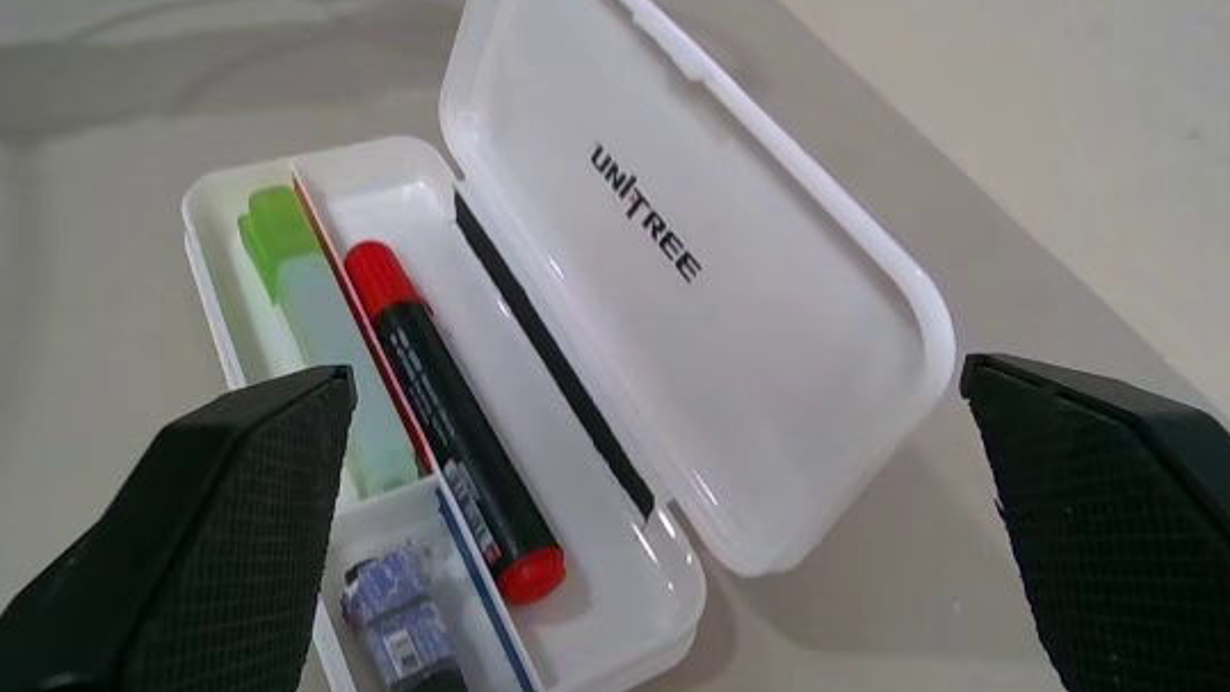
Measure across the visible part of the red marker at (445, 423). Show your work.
Physical size ≈ 1.6 cm
Edge pixels: (425, 433), (480, 406)
Size in pixels = √((480 − 425)² + (433 − 406)²) = 61 px
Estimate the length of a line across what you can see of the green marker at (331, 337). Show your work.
Physical size ≈ 1.7 cm
Edge pixels: (301, 352), (357, 326)
Size in pixels = √((357 − 301)² + (352 − 326)²) = 62 px
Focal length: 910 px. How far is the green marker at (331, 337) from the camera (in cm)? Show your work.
Distance = focal length × physical size ÷ size in pixels = 910 × 1.7 ÷ 62 = 25.0 cm
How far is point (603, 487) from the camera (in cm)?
24.1
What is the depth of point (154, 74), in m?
0.348
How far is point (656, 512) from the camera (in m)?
0.233
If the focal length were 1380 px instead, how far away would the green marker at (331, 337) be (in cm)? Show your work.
Distance = focal length × physical size ÷ size in pixels = 1380 × 1.7 ÷ 62 = 37.8 cm
